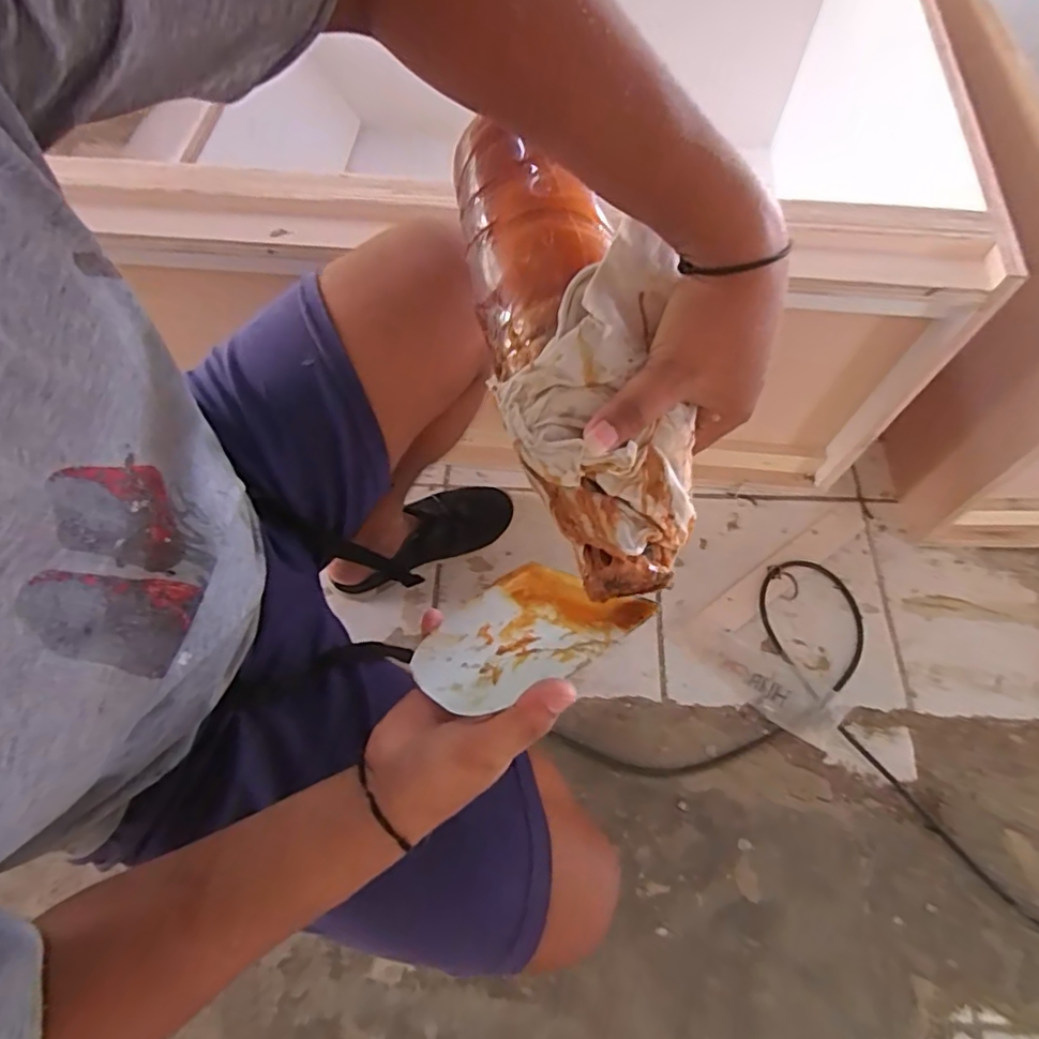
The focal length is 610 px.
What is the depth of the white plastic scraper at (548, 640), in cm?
36.5
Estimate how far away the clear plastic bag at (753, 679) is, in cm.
76.2
